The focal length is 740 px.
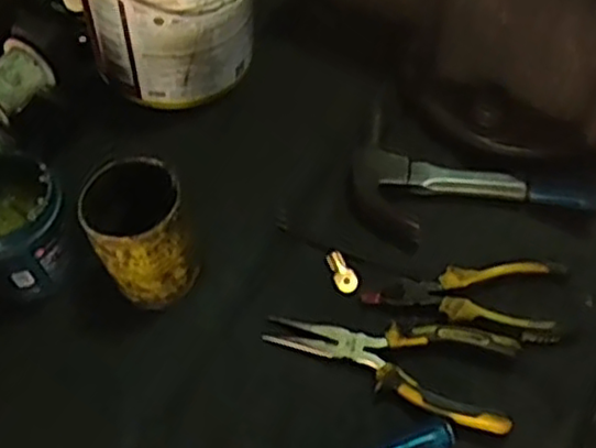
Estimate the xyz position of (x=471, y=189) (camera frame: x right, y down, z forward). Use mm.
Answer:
(157, -31, 664)

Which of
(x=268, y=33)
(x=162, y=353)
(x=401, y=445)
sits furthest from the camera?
(x=268, y=33)

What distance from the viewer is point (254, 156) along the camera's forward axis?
27.96 inches

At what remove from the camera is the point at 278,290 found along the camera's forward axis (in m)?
0.646

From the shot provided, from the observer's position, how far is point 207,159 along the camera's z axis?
72.0 centimetres

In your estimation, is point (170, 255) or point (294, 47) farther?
point (294, 47)

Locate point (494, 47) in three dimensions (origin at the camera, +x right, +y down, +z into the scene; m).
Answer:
(0.180, -0.161, 0.659)

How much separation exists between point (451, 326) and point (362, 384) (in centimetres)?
8.4

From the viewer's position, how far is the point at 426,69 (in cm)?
72.4

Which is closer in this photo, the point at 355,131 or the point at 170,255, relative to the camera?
the point at 170,255

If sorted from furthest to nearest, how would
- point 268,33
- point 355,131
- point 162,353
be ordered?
point 268,33
point 355,131
point 162,353

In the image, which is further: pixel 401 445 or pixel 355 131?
pixel 355 131

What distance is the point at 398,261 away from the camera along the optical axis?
65.0 cm

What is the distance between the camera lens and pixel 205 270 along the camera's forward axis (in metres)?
0.656

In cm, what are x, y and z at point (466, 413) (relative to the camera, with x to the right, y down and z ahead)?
(12.5, 13.9, 55.7)

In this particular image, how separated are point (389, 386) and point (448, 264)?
12.1 cm

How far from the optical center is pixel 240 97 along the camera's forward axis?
757 millimetres

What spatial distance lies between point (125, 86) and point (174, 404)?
31.9cm

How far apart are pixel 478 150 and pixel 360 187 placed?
4.79 inches

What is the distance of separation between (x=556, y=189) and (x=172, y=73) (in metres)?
0.375

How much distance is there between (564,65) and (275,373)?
1.167 feet

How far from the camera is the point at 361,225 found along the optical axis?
66.4 cm

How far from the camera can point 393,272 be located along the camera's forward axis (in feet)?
2.110
